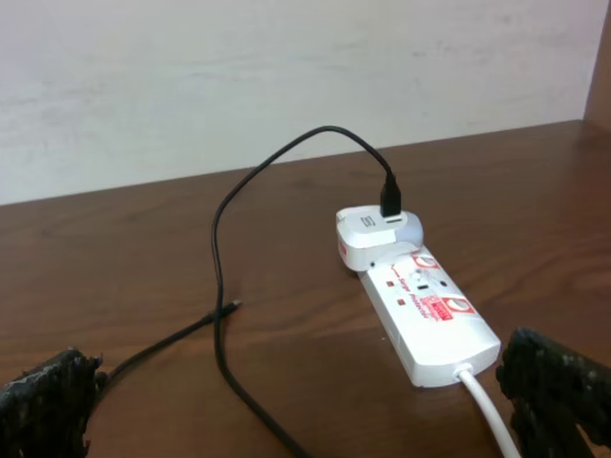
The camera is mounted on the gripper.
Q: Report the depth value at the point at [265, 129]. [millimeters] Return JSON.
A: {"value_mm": 577}
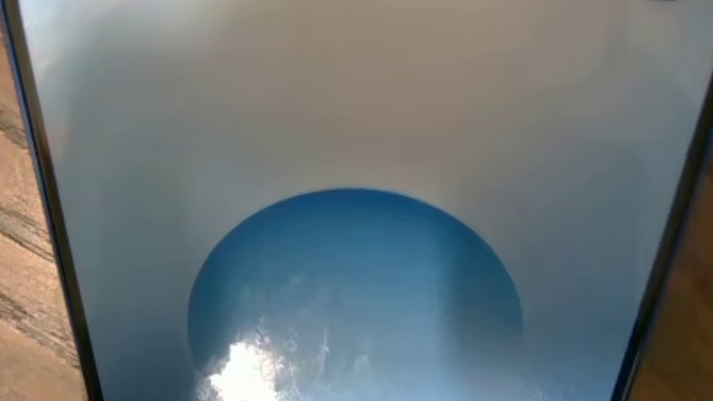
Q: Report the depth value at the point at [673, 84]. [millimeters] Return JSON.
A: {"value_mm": 63}
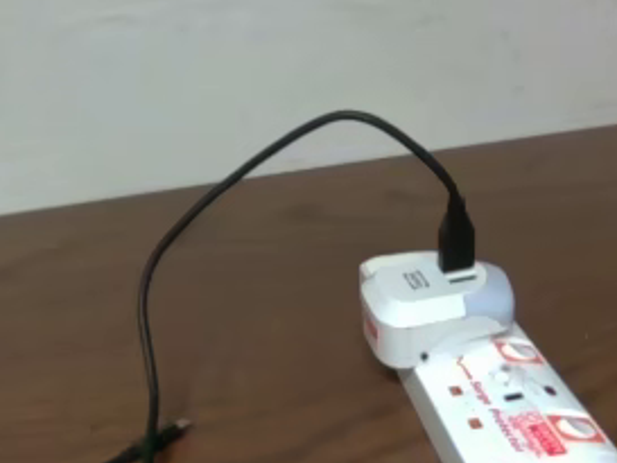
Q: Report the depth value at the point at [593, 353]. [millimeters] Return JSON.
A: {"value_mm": 380}
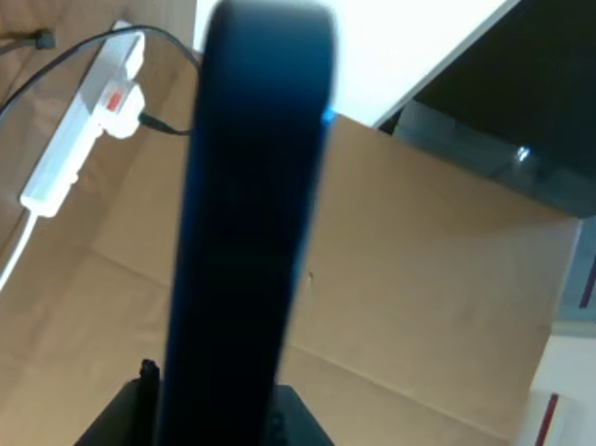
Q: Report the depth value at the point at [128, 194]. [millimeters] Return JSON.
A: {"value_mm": 919}
